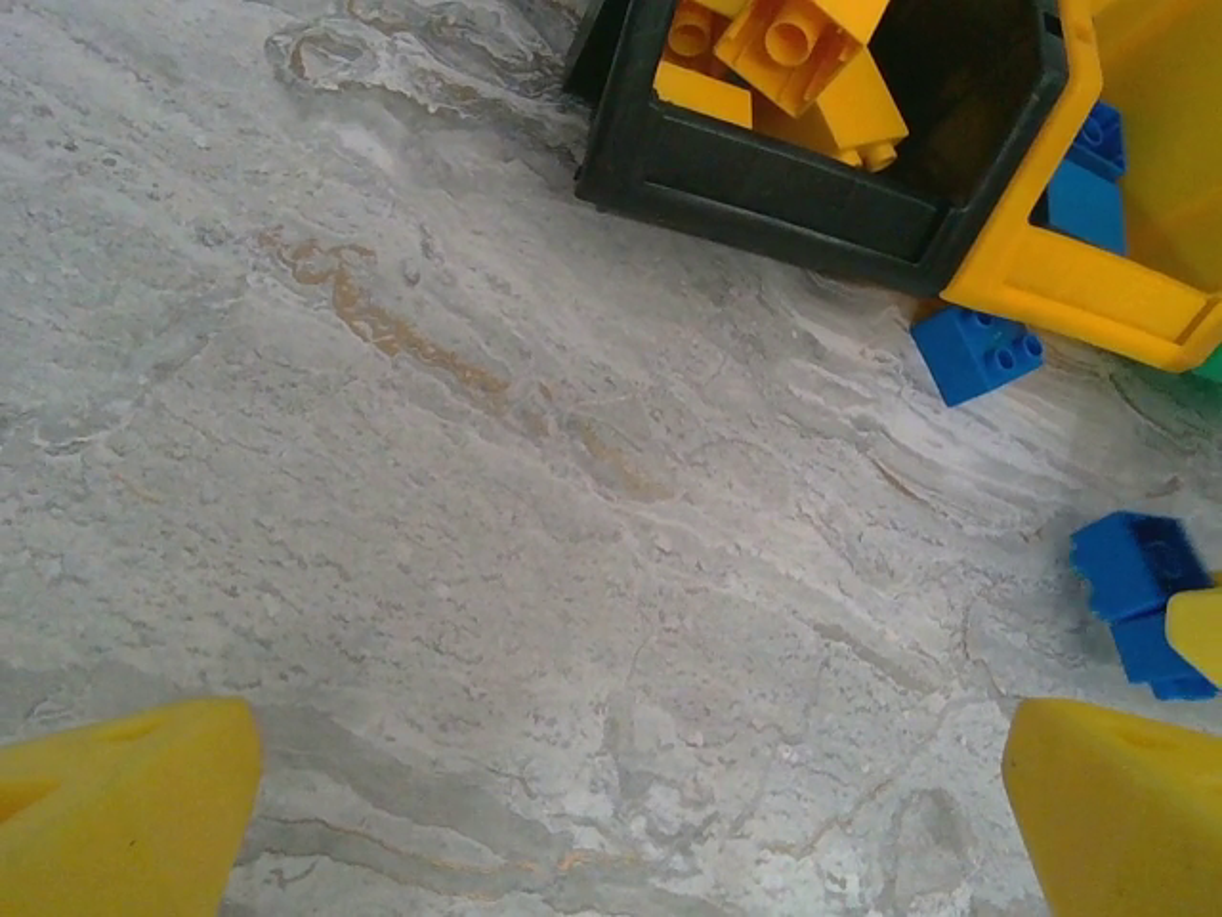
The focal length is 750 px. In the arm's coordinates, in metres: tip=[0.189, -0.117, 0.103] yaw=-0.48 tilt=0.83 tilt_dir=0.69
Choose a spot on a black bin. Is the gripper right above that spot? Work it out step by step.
Black bin: pixel (974, 67)
Spot straight below the gripper: (475, 716)
Error right in the picture ≈ 0.125 m
Error up in the picture ≈ 0.182 m
Picture right, in the arm's axes = (cos(yaw), sin(yaw)) = (cos(-0.48), sin(-0.48)) = (0.887, -0.462)
Picture up, in the arm's axes = (-sin(yaw), cos(yaw)) = (0.462, 0.887)
Move = error right · picture right + error up · picture up = 0.125 · (0.887, -0.462) + 0.182 · (0.462, 0.887) = (0.195, 0.104) m
New position = tip + move = (0.189, -0.117) + (0.195, 0.104) = (0.384, -0.013) m
Length of the move = √(0.195² + 0.104²) = 0.221 m
Lined up (within 0.02 m)? 0.221 ≥ 0.02, so no
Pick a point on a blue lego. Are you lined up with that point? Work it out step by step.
Blue lego: pixel (974, 352)
Spot straight below the gripper: (475, 716)
Error right in the picture ≈ 0.155 m
Error up in the picture ≈ 0.113 m
Picture right, in the arm's axes = (cos(yaw), sin(yaw)) = (cos(-0.48), sin(-0.48)) = (0.887, -0.462)
Picture up, in the arm's axes = (-sin(yaw), cos(yaw)) = (0.462, 0.887)
Move = error right · picture right + error up · picture up = 0.155 · (0.887, -0.462) + 0.113 · (0.462, 0.887) = (0.190, 0.029) m
New position = tip + move = (0.189, -0.117) + (0.190, 0.029) = (0.379, -0.088) m
Length of the move = √(0.190² + 0.029²) = 0.192 m
Lined up (within 0.02 m)? 0.192 ≥ 0.02, so no
